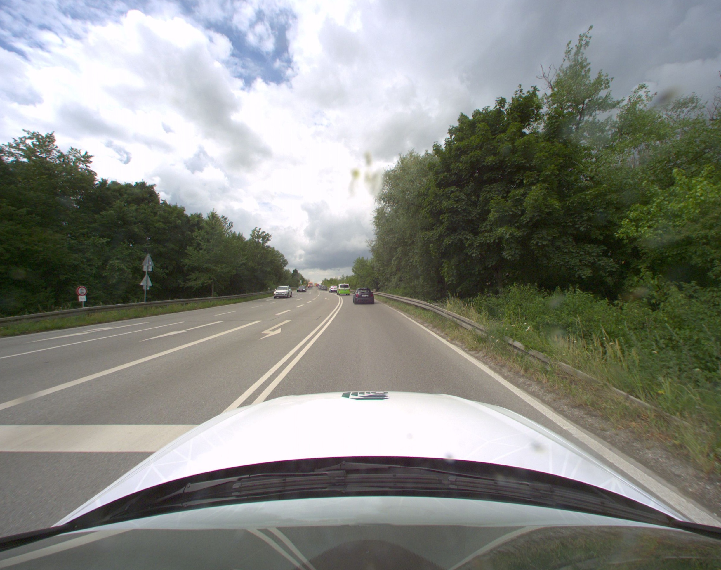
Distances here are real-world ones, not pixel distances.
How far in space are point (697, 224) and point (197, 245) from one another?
36361mm

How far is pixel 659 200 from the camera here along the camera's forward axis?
918 cm

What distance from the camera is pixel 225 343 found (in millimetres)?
7831

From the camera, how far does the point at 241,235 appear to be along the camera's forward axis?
62.3 metres

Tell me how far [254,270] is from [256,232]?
675cm

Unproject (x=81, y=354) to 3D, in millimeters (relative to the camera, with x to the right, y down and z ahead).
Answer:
(-6832, 1674, 6971)

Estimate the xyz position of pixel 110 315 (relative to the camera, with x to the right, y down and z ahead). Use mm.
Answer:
(-13582, 1618, 15414)

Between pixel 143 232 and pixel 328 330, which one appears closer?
pixel 328 330

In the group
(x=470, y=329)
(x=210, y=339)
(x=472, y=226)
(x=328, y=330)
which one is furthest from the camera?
(x=472, y=226)

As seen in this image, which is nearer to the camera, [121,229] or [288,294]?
[121,229]

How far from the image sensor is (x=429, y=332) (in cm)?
905

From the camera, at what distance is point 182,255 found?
3281 centimetres

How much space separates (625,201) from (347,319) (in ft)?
46.3

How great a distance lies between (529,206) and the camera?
412 inches

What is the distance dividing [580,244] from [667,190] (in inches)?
113

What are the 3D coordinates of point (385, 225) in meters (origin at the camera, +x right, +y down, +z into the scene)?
(2.04, -4.86, 23.37)

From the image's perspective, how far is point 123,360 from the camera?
625cm

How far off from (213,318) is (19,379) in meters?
10.8

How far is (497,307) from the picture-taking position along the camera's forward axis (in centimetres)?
1141

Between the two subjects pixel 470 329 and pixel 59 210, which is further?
pixel 59 210

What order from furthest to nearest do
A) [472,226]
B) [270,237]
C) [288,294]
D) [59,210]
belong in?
[270,237]
[288,294]
[59,210]
[472,226]

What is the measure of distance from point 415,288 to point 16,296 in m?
29.0

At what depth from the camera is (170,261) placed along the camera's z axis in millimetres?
31467
